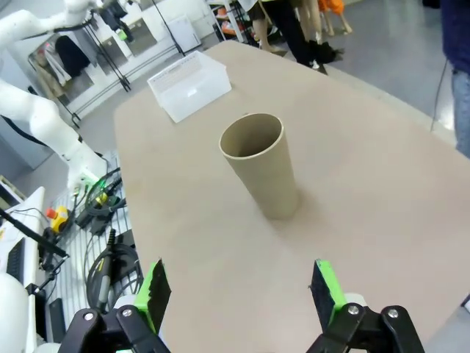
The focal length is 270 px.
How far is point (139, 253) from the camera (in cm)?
48.3
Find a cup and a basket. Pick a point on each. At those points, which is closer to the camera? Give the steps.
Cup: at (261, 164), depth ≈ 31.6 cm
Basket: at (170, 107), depth ≈ 67.8 cm
Compare the depths: 31.6 < 67.8
Closer to the camera: cup
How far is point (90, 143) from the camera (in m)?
2.884
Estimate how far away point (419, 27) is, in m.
2.113
